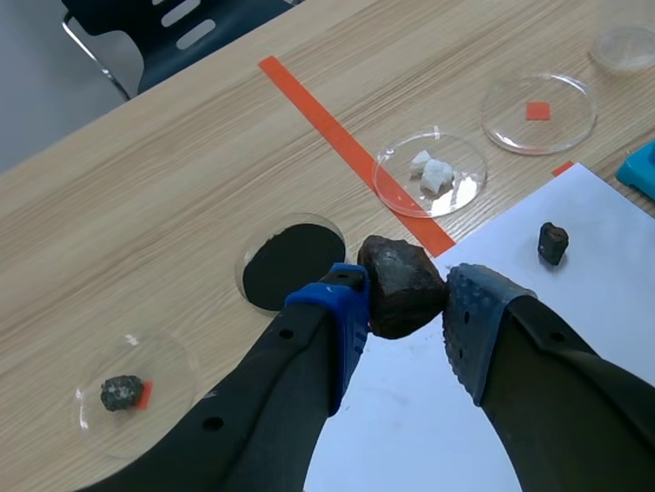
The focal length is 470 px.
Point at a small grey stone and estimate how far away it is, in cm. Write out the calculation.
Position in the image: (123, 392)
Edge pixels: (120, 376), (124, 409)
Size in the image = √((124 − 120)² + (409 − 376)²) = 33 px
Actual size ≈ 2.3 cm
Distance from the camera = focal length × actual size ÷ size in the image = 470 × 2.3 ÷ 33 = 32.8 cm
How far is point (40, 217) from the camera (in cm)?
45.3
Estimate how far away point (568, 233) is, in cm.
33.0
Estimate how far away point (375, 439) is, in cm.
28.7
